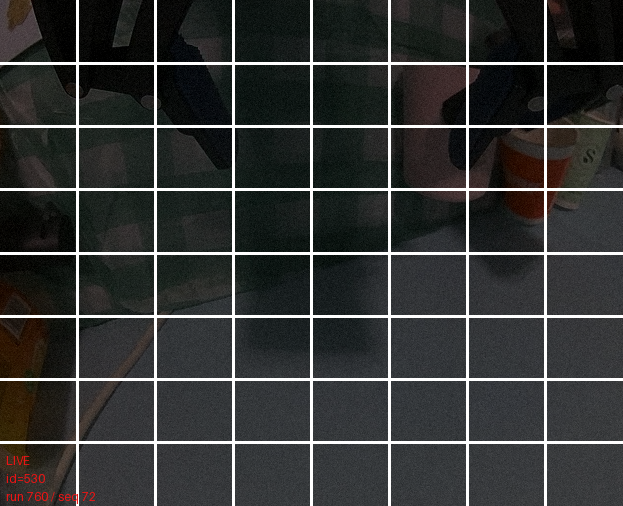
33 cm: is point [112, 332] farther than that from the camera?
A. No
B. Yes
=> A
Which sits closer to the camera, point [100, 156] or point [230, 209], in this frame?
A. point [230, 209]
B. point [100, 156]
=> B
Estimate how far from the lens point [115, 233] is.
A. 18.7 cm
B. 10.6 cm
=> A
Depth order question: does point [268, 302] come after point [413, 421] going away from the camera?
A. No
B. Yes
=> B
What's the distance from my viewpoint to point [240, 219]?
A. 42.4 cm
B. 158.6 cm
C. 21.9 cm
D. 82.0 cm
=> C
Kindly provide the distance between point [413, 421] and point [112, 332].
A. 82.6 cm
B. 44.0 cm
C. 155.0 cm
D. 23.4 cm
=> D
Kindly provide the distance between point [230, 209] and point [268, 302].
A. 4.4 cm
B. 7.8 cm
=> B
